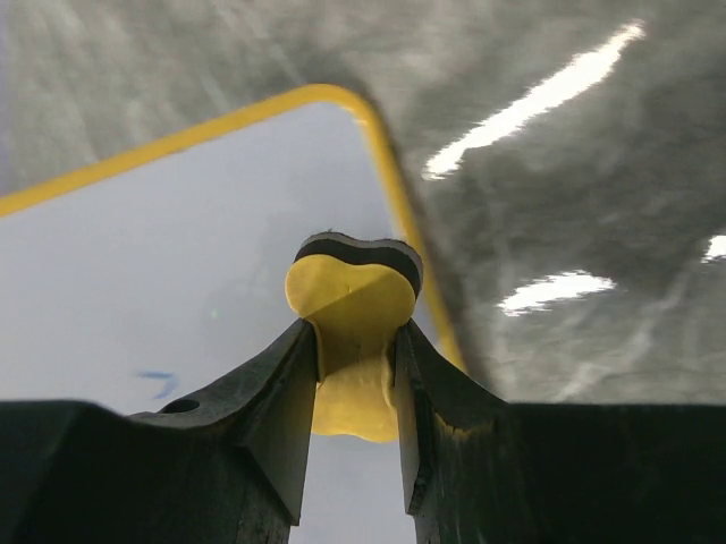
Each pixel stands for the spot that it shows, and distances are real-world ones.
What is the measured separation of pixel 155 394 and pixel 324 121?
0.18 meters

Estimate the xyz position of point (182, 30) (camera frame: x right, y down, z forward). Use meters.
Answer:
(-0.088, -0.111, 0.204)

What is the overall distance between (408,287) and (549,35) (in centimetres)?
7.7

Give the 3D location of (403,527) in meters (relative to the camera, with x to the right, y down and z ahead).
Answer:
(0.017, 0.137, 0.235)

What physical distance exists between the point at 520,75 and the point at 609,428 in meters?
0.12

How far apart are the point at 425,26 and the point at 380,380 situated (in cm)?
11.0

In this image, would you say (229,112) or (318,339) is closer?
(318,339)

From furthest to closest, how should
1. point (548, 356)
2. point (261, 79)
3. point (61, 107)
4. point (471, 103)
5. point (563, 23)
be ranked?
point (61, 107)
point (261, 79)
point (548, 356)
point (471, 103)
point (563, 23)

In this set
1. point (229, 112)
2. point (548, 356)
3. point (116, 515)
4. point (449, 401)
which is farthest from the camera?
point (229, 112)

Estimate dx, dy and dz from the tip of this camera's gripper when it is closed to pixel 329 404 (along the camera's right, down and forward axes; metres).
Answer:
(-0.009, 0.027, 0.002)

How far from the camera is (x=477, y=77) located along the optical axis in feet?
0.43

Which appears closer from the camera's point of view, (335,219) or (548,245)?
(548,245)

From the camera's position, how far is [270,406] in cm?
8.0

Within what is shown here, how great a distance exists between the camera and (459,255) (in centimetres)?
16.5

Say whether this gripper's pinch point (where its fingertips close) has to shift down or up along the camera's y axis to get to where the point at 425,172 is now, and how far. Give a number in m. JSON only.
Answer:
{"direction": "up", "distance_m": 0.053}

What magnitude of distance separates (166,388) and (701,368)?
24.5 centimetres

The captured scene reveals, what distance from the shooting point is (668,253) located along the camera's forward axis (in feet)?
0.40

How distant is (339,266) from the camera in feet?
0.43

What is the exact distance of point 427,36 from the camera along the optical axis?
0.14m

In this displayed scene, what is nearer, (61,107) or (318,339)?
(318,339)

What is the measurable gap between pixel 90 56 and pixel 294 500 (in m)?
0.29

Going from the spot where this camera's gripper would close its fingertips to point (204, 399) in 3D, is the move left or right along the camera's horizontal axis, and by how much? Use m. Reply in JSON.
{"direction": "left", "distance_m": 0.024}

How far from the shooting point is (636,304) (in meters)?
0.13

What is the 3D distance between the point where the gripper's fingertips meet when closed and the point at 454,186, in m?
0.06

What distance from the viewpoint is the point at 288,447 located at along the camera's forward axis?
0.10 meters

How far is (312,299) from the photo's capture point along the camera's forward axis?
135 millimetres

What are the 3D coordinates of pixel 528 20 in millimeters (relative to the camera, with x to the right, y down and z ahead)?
(41, -66, 116)
